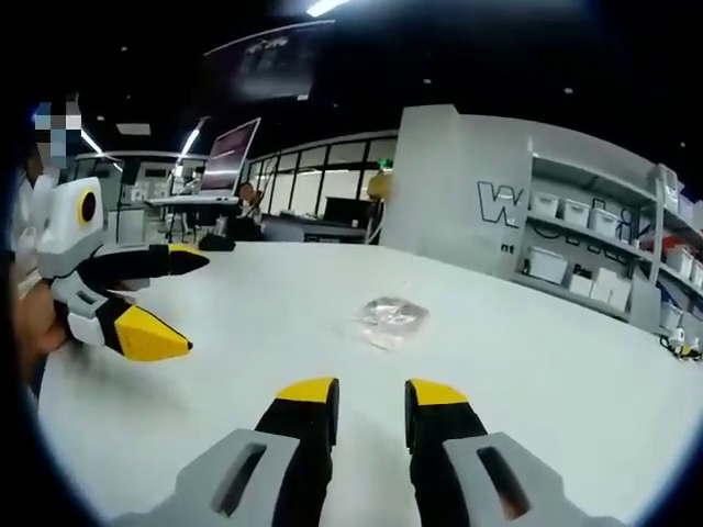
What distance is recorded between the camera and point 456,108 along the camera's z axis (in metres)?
2.23

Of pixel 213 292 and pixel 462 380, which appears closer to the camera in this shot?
pixel 462 380

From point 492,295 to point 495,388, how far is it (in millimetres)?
396

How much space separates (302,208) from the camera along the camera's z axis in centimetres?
461.7

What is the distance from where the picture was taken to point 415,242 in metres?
2.77

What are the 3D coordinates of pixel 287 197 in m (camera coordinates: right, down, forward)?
(-1.743, -1.751, 4.857)

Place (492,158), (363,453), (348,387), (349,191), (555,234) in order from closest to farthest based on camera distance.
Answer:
1. (363,453)
2. (348,387)
3. (555,234)
4. (492,158)
5. (349,191)

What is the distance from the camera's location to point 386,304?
11.39 inches

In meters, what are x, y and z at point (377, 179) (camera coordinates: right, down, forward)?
(0.148, -1.106, 2.552)

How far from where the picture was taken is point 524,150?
1.91m

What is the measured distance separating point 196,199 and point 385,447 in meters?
0.61

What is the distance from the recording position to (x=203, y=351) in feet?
0.50

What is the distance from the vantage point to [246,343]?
0.18 m

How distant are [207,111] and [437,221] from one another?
2.52 meters

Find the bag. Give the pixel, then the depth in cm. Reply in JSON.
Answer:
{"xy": [390, 315], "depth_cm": 27.0}

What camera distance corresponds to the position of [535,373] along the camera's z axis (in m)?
0.19

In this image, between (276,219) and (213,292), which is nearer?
(213,292)

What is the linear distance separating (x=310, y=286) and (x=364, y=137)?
13.404ft
